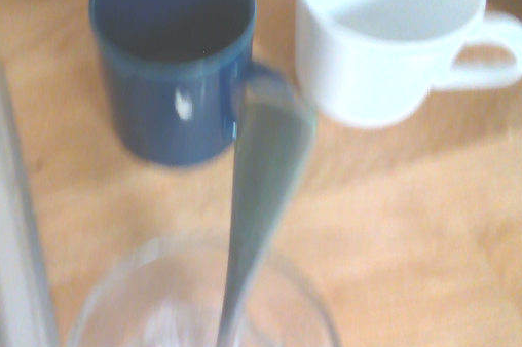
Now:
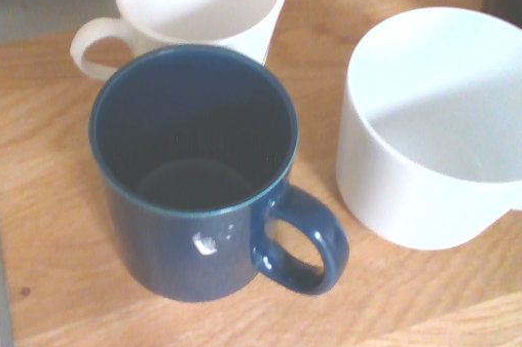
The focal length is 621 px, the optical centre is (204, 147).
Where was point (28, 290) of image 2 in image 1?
[41, 166]
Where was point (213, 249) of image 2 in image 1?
[191, 116]
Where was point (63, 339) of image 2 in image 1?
[72, 201]
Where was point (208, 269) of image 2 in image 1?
[187, 133]
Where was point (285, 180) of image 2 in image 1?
[247, 51]
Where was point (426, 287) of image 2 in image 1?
[368, 157]
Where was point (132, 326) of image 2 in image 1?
[128, 191]
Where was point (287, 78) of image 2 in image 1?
out of view
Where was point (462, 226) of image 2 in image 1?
[395, 101]
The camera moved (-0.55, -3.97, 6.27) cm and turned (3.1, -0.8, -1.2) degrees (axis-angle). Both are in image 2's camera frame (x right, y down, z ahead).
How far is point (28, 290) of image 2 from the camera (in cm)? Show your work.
In image 1: (41, 166)
Lens distortion: small
With the camera's turn undone = (41, 166) rotated by (-3.1, 0.8, 1.2) degrees = (49, 196)
Parallax in y = 196 - 290 = -94 px
Pixels from centre = 196 - 147 = 49 px
Depth = (focal length × move down - pixels from centre × move ahead) / parallax = (621 × (-3.97) - 49 × 6.27) / (-94) = (-2465.37 - 307.23) / (-94) = -2772.6 / (-94) = 29.5 cm
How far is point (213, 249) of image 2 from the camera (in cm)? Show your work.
In image 1: (191, 116)
Lens distortion: small
With the camera's turn undone = (191, 116) rotated by (-3.1, 0.8, 1.2) degrees = (200, 149)
Parallax in y = 149 - 249 = -100 px
Pixels from centre = 149 - 147 = 2 px
Depth = (focal length × move down - pixels from centre × move ahead) / parallax = (621 × (-3.97) - 2 × 6.27) / (-100) = (-2465.37 - 12.54) / (-100) = -2477.91 / (-100) = 24.8 cm
